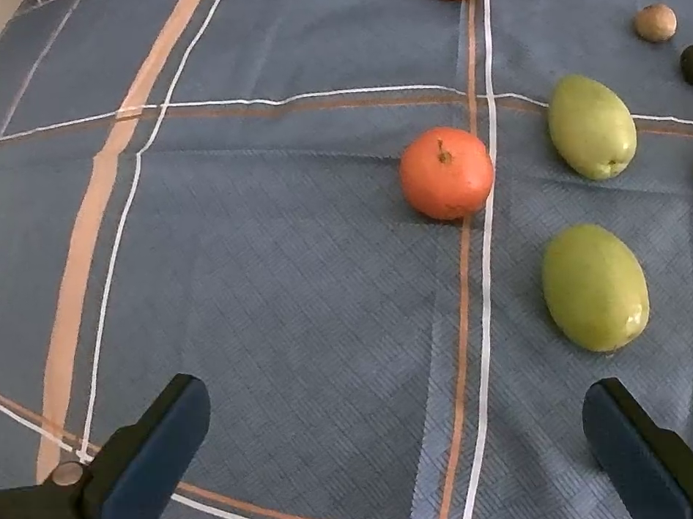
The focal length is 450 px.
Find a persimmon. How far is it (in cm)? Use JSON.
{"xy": [447, 171], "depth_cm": 17.3}
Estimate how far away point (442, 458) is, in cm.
15.8
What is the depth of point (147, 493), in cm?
6.9
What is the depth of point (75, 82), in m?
0.288
